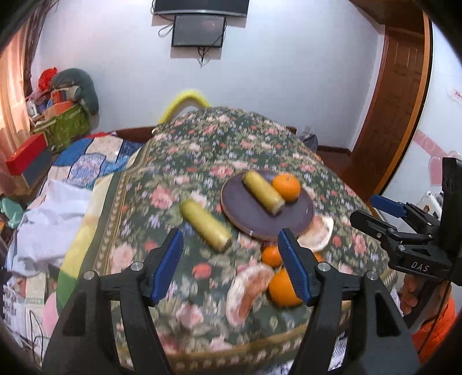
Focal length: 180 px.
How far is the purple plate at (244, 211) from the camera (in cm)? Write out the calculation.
True size ~ 18.4 cm
Edges: (220, 194), (310, 223)
Size in pixels = sqrt((310 - 220)**2 + (223 - 194)**2) = 95 px
Distance from the camera = focal length * true size / size in pixels = 180 * 18.4 / 95 = 34.9 cm
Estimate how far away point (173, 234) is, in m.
0.105
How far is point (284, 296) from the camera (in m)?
0.178
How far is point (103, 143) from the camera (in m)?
0.764
